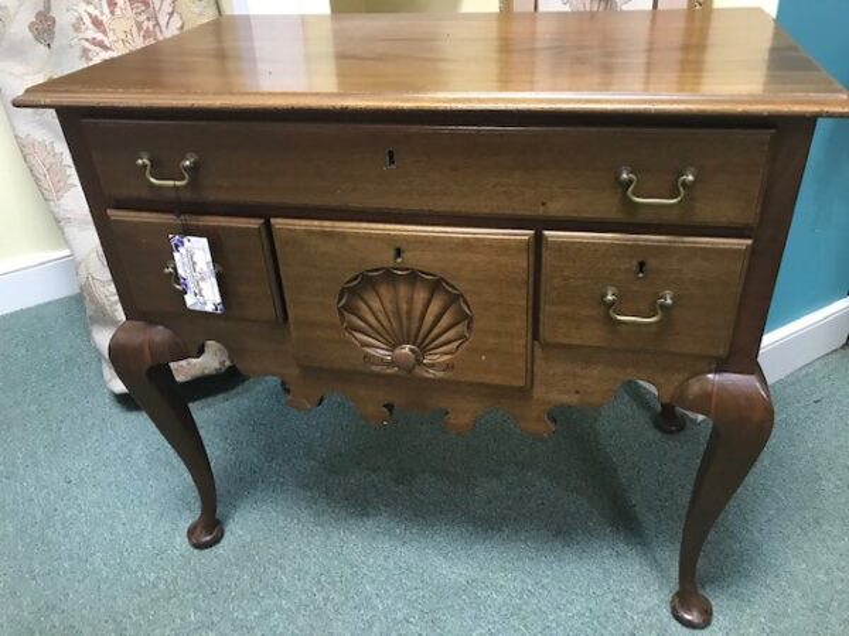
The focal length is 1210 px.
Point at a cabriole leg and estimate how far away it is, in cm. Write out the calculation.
Pixel: (718, 469)
Opposite edges: (686, 625), (737, 376)
Apparent size = sqrt((737 - 686)^2 + (625 - 376)^2) = 254 px
Real size ≈ 28.8 cm
Depth = focal length * real size / apparent size = 1210 * 28.8 / 254 = 137.2 cm
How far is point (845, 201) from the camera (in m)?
1.839
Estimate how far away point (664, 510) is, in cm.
170.6
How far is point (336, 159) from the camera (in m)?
1.306
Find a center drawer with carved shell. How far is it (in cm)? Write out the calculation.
Pixel: (408, 298)
Opposite edges: (283, 281), (529, 318)
Apparent size = sqrt((529 - 283)^2 + (318 - 281)^2) = 249 px
Real size ≈ 28.3 cm
Depth = focal length * real size / apparent size = 1210 * 28.3 / 249 = 137.5 cm
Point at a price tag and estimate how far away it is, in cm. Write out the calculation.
Pixel: (197, 273)
Opposite edges: (183, 235), (210, 313)
Apparent size = sqrt((210 - 183)^2 + (313 - 235)^2) = 83 px
Real size ≈ 9.6 cm
Depth = focal length * real size / apparent size = 1210 * 9.6 / 83 = 140.0 cm
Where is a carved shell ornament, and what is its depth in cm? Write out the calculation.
Pixel: (405, 320)
Opposite edges: (338, 297), (467, 341)
Apparent size = sqrt((467 - 338)^2 + (341 - 297)^2) = 136 px
Real size ≈ 15.7 cm
Depth = focal length * real size / apparent size = 1210 * 15.7 / 136 = 139.7 cm
